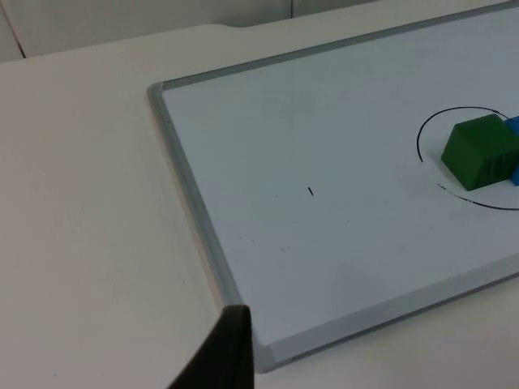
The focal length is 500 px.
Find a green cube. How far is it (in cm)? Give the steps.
Location: (480, 156)
Opposite edges: (471, 120), (491, 183)
Size in the image = √((491 − 471)² + (183 − 120)²) = 66 px
Actual size ≈ 6.6 cm
Distance = focal length × actual size / size in the image = 500 × 6.6 / 66 = 50.0 cm
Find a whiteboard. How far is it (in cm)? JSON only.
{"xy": [334, 232], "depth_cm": 47.2}
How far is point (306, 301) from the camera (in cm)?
42.5
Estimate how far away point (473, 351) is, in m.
0.40
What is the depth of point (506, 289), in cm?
43.4
